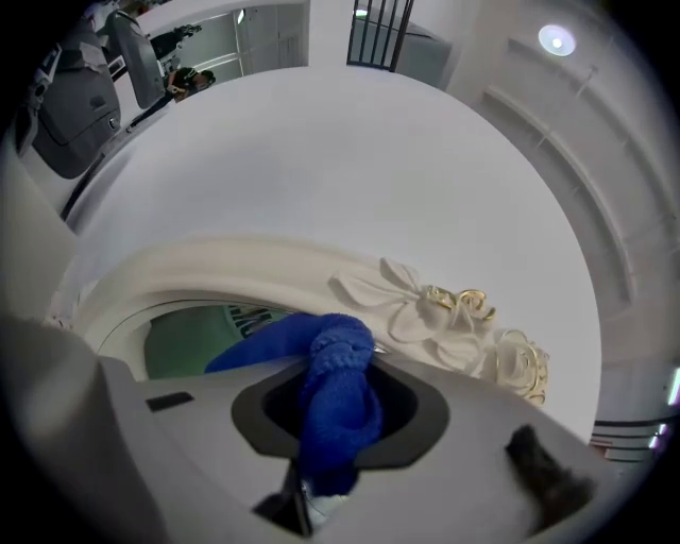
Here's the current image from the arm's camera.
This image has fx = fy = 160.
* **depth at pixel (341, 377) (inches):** 2.8
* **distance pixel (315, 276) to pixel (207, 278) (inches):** 2.9
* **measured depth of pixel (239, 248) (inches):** 3.9
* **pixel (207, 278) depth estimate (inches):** 3.5
